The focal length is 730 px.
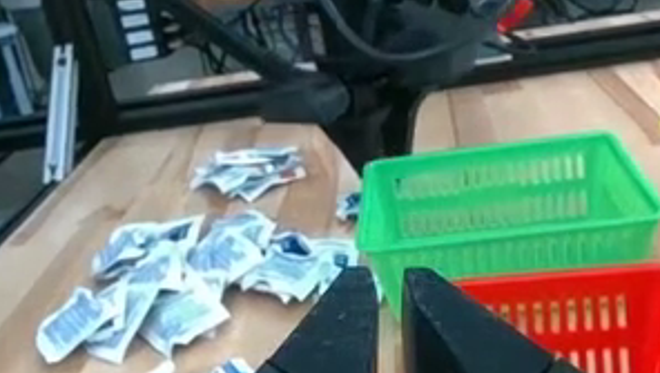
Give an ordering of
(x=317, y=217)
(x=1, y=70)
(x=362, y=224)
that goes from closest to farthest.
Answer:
1. (x=362, y=224)
2. (x=317, y=217)
3. (x=1, y=70)

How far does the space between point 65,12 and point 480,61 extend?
42.1cm

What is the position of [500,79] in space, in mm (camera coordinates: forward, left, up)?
(734, -173, 109)

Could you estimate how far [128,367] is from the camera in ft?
1.29

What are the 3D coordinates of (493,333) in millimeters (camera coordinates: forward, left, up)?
(83, -19, -17)

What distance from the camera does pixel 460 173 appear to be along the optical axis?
1.478 ft

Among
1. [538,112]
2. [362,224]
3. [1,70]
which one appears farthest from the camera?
[1,70]

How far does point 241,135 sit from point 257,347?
35.5 cm

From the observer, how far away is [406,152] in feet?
1.75

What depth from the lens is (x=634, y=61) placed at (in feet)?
2.36

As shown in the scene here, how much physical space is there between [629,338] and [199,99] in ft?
1.91

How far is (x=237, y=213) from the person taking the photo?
54.9cm

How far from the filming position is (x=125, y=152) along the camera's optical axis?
72.9 centimetres

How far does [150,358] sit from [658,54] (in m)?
0.58

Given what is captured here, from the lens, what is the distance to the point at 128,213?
588mm

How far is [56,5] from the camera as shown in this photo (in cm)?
72.4

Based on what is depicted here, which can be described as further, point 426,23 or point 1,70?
point 1,70

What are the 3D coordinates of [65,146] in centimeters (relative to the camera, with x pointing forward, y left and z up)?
(71.4, 26.0, 4.0)

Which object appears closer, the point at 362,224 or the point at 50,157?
the point at 362,224

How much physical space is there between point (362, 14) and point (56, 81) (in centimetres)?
41.2

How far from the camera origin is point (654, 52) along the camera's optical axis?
715 millimetres

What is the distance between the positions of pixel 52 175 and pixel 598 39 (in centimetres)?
56.8
